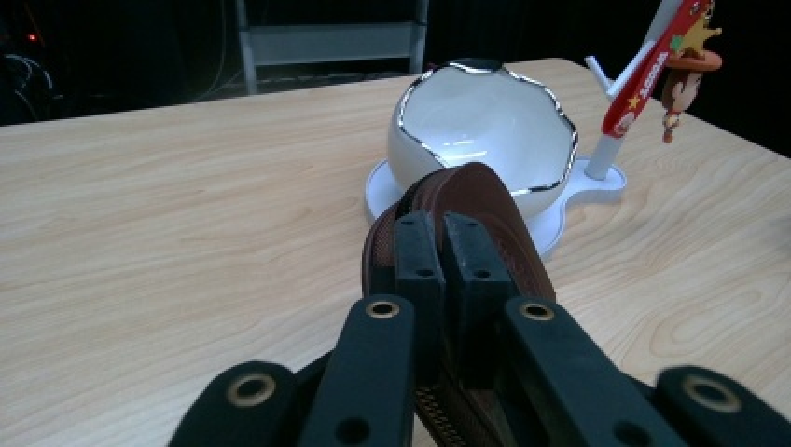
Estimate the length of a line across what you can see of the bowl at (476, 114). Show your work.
Physical size ≈ 12.9 cm
Edge pixels: (394, 114), (576, 155)
Size in pixels = sqrt((576 - 394)^2 + (155 - 114)^2) = 187 px
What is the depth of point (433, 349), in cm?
8.1
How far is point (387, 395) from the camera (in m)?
0.053
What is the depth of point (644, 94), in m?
0.302
